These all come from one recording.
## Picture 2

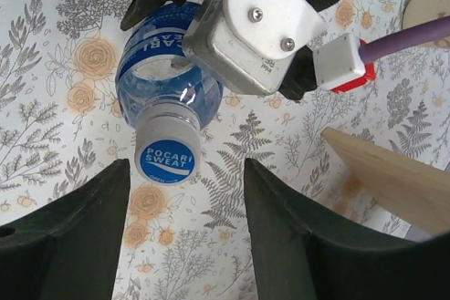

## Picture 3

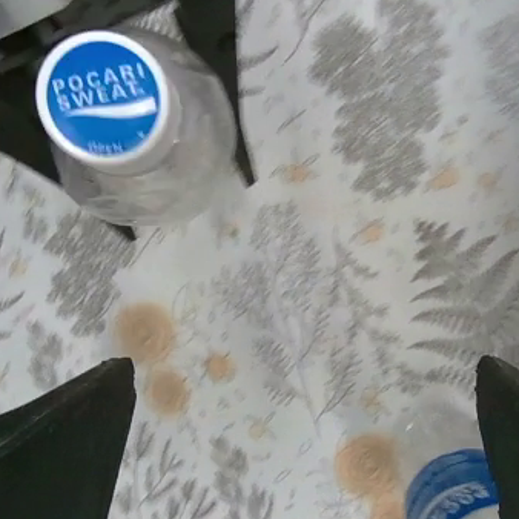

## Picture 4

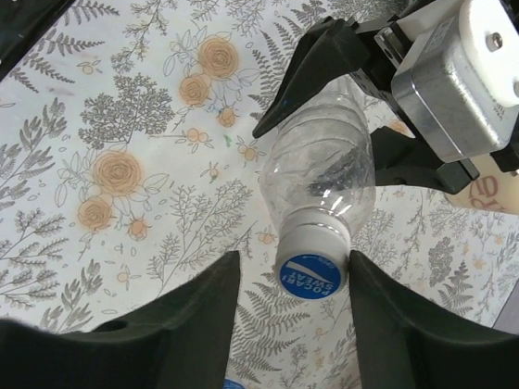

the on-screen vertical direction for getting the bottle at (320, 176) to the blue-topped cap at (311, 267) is down
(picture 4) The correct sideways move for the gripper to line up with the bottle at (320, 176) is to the right.
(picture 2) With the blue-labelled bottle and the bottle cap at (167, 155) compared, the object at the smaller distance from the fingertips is the bottle cap.
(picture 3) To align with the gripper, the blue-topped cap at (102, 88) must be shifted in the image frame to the right.
